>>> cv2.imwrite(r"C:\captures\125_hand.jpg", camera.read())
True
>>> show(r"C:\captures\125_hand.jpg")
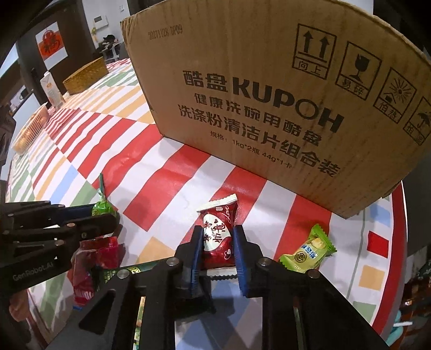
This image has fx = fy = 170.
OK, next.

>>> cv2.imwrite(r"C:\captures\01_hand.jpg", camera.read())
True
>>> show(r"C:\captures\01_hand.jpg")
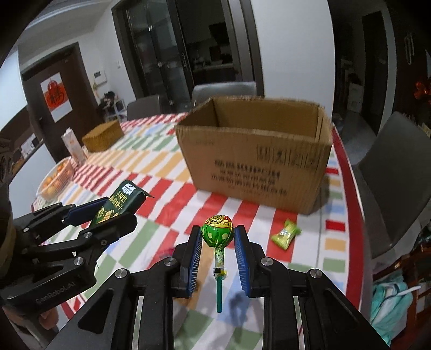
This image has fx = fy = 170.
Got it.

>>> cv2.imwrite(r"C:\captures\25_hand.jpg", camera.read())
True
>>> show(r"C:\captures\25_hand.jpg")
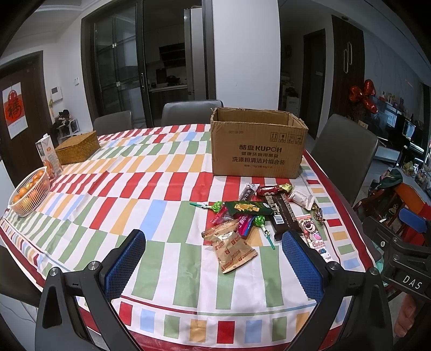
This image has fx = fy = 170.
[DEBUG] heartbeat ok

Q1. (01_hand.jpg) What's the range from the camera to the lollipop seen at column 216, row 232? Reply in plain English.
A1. The depth is 110 millimetres.

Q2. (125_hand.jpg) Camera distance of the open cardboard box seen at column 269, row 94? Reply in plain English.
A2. Roughly 77 millimetres from the viewpoint.

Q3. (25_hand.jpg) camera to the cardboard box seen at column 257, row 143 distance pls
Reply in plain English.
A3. Roughly 368 millimetres.

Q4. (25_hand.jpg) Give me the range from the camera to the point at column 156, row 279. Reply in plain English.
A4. I'd say 223 millimetres.

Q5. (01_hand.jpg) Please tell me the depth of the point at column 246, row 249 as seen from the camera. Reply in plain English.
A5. About 90 millimetres from the camera.

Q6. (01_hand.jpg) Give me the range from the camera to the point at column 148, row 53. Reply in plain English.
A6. Somewhere near 1317 millimetres.

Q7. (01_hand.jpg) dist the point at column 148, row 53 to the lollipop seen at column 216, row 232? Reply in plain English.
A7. About 2112 millimetres.

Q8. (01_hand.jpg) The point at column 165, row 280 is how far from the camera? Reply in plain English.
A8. Estimated at 65 millimetres.

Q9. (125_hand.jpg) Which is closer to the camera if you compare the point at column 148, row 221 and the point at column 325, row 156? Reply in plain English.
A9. Looks like the point at column 325, row 156.

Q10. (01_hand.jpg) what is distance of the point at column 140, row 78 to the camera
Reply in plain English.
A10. The depth is 1598 millimetres.

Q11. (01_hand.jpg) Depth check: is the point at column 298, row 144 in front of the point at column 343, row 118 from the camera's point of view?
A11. Yes.

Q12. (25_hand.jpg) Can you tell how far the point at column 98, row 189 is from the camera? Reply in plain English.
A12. It's roughly 416 millimetres from the lens.

